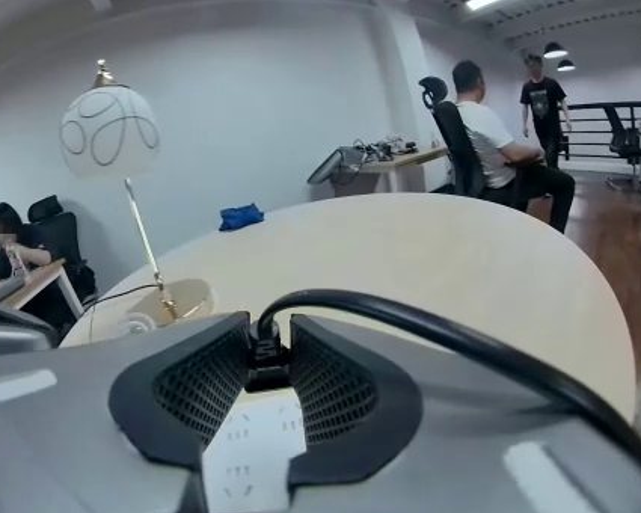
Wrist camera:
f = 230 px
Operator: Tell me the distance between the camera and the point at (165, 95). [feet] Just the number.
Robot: 4.0
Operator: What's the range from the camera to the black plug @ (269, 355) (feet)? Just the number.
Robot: 0.3
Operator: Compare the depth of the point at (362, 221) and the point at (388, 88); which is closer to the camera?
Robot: point at (362, 221)
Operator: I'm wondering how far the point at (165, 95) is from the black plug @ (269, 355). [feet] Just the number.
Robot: 6.7
